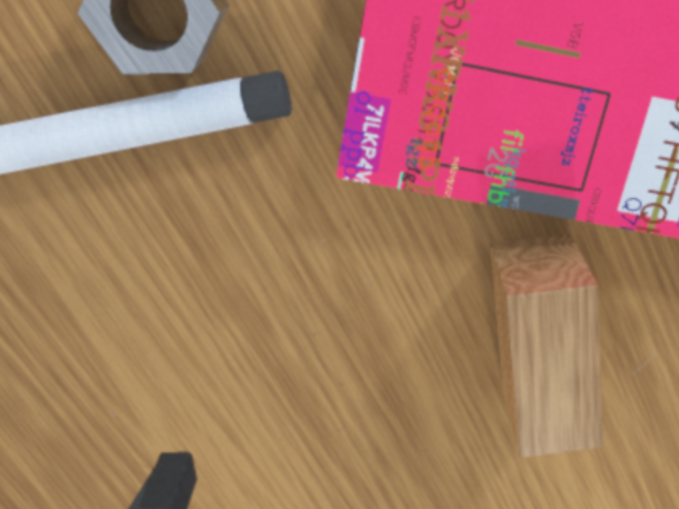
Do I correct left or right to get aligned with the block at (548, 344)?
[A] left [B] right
B
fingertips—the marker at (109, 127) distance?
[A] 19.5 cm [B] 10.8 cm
A
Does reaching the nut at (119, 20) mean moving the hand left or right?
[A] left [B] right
A
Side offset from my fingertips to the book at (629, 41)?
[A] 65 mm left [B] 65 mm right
B
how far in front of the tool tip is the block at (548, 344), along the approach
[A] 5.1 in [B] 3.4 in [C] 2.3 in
A
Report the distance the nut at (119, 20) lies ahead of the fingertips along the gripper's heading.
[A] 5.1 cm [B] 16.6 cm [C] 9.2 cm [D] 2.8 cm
B
